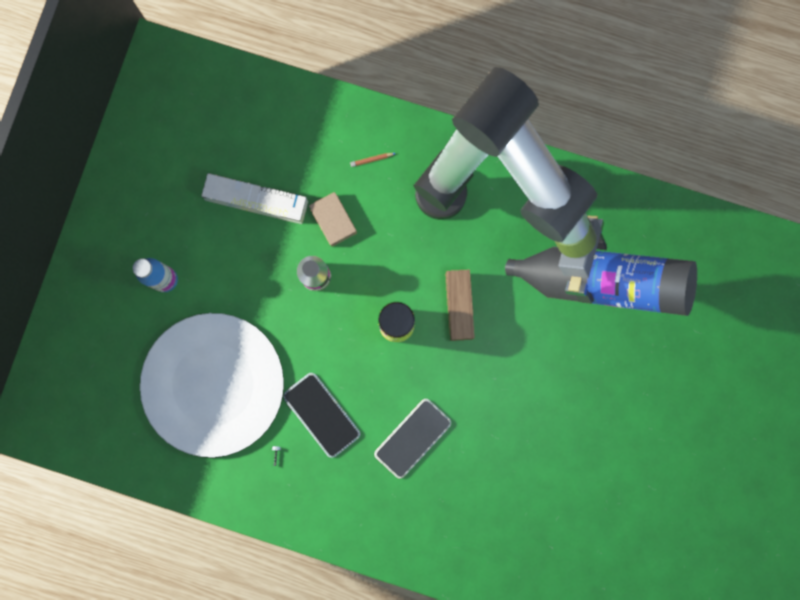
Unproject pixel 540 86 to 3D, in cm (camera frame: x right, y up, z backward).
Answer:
(38.3, 58.2, -249.9)

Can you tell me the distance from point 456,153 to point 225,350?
2.170ft

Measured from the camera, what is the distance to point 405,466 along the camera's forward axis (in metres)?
1.72

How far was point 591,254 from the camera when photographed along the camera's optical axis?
1418mm

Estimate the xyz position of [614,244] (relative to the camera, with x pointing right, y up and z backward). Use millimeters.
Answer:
(414, 107, -1771)

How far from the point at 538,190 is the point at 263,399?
0.74m

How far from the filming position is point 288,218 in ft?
5.74

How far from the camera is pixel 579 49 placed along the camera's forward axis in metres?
2.51

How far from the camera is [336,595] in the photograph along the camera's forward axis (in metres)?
2.36

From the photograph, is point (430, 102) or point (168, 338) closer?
point (168, 338)

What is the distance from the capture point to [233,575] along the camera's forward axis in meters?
2.36

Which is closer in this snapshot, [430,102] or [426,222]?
[426,222]

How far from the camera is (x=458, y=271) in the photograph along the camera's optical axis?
1.72m

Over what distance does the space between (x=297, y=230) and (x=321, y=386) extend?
1.001 feet

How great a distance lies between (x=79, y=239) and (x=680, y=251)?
1.16m

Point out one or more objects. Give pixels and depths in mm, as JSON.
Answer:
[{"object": "box", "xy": [333, 219], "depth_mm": 1751}, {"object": "phone", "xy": [321, 415], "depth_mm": 1729}]

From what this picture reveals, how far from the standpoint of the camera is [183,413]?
1735 mm
